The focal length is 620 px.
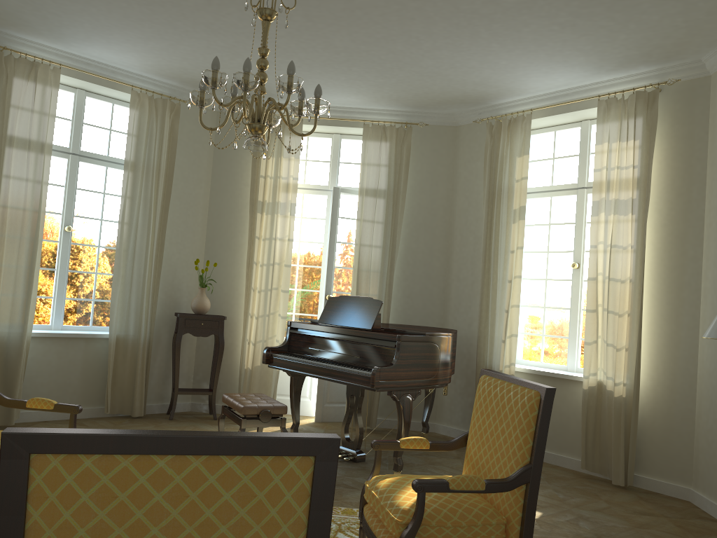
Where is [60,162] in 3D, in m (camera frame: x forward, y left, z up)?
(6.44, 3.09, 1.11)

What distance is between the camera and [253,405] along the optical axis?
4641mm

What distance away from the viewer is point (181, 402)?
277 inches

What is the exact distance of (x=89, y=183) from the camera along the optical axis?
6.63 meters

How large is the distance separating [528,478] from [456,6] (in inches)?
135

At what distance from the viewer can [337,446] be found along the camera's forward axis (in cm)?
134

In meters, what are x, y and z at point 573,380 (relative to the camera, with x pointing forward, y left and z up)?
(5.81, -2.01, -1.05)

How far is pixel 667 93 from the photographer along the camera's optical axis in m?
5.42

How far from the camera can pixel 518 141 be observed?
631 cm

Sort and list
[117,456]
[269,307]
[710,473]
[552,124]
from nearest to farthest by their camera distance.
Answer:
1. [117,456]
2. [710,473]
3. [552,124]
4. [269,307]

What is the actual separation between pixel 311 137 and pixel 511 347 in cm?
345

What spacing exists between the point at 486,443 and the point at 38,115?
516 centimetres

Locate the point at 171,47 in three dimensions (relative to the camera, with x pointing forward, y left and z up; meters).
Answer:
(5.76, 1.73, 2.05)

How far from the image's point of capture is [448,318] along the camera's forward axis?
6.98 meters

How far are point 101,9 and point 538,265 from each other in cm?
474

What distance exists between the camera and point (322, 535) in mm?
1355

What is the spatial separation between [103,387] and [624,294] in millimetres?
5159

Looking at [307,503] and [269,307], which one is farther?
[269,307]

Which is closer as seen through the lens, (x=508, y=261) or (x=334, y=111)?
(x=508, y=261)

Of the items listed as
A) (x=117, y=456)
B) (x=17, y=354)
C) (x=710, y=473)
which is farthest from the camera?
(x=17, y=354)

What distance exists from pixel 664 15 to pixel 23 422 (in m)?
6.47

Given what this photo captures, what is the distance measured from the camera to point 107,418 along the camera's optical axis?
6.38 meters

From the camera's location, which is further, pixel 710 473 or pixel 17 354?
pixel 17 354
